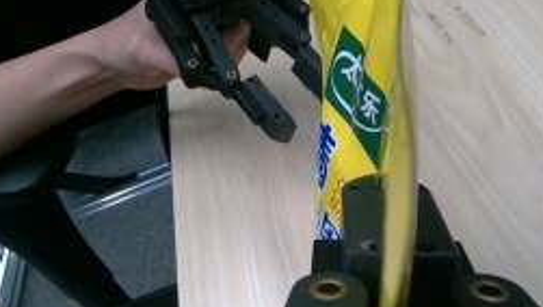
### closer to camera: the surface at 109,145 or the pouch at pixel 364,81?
The pouch at pixel 364,81

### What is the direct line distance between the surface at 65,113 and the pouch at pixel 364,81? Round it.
35 centimetres

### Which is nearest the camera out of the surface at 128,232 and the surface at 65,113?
The surface at 65,113

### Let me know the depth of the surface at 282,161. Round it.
38 centimetres

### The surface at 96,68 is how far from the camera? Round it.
37 centimetres

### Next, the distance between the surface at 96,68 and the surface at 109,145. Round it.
130 centimetres

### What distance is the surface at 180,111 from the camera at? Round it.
47 centimetres

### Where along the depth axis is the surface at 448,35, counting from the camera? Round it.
39 centimetres

